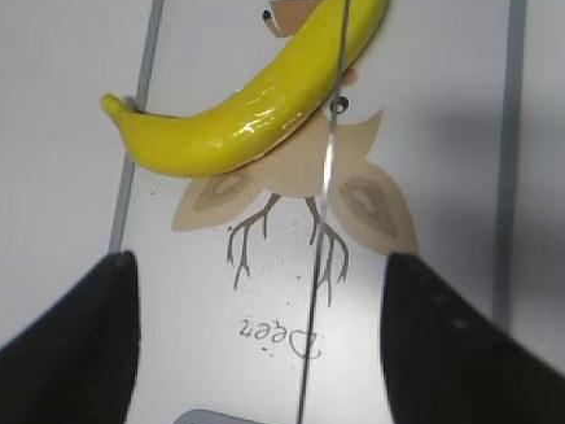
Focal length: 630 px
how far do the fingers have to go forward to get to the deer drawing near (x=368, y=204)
That'd be 207 mm.
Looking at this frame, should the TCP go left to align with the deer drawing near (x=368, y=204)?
No
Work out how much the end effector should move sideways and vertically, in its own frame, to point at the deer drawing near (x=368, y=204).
It's 62 mm right and 84 mm down.
